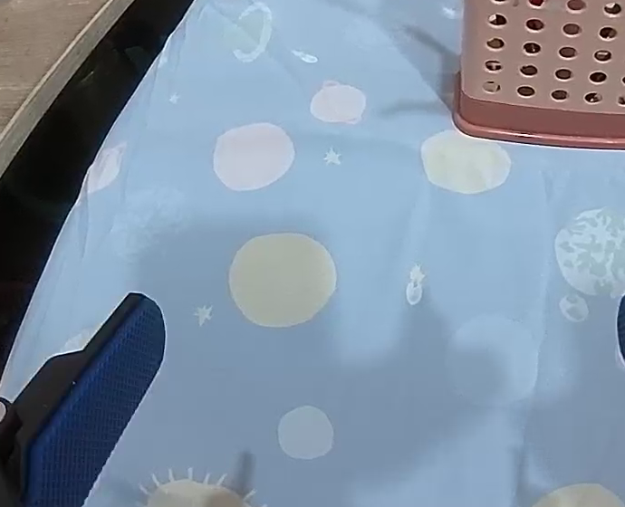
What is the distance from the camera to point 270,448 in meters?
0.230

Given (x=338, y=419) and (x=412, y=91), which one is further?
(x=412, y=91)

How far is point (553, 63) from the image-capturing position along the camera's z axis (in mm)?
252

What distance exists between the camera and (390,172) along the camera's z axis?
0.980 ft

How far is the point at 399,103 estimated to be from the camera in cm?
32.6

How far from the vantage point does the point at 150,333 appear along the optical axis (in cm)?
11.1

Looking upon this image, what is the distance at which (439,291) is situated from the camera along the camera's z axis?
0.841ft

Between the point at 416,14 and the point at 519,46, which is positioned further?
the point at 416,14

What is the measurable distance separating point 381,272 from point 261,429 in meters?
0.094

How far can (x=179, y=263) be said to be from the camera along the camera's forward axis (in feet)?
0.953

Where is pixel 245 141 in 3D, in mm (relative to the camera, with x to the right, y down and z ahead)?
(-41, -66, 330)

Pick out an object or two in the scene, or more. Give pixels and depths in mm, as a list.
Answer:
- pink perforated holder (612, 31): 229 mm
- cloth-covered counter (386, 176): 298 mm

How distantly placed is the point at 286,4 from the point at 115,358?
1.237ft

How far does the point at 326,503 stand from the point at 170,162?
217 millimetres

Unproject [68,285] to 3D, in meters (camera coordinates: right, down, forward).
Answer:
(-0.138, 0.024, 0.296)

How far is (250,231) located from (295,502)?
0.142m

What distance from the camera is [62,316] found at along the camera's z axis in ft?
0.937

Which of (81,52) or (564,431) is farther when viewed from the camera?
(81,52)
